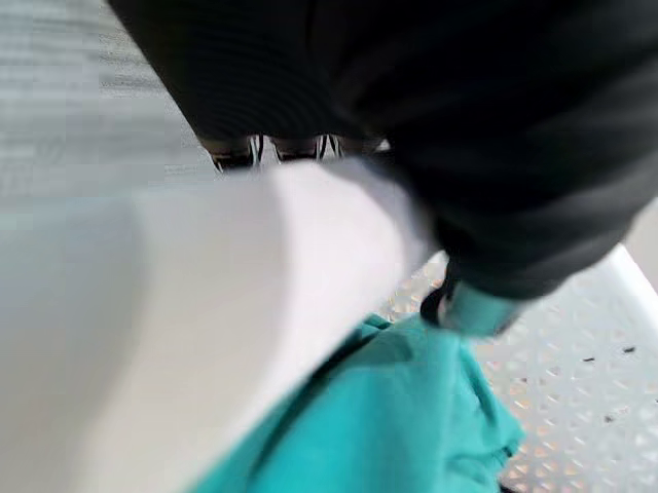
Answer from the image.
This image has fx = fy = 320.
In this image, which is closer: the point at (x=229, y=84) or the point at (x=604, y=263)? Return JSON.
Answer: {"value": "point at (x=229, y=84)"}
How far is the point at (x=373, y=157) from where the picture was taken? In millimeters, please. Return JSON.
Answer: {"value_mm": 69}
Tell me: the point at (x=62, y=64) or the point at (x=213, y=441), which is nearer the camera? Return JSON.
Answer: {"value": "point at (x=213, y=441)"}
What's the depth to the point at (x=317, y=283)? In millimeters, please. Return JSON.
Answer: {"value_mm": 60}
Distance from the point at (x=213, y=441) to the point at (x=604, y=263)? In millimeters, please. Return JSON.
Answer: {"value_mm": 162}
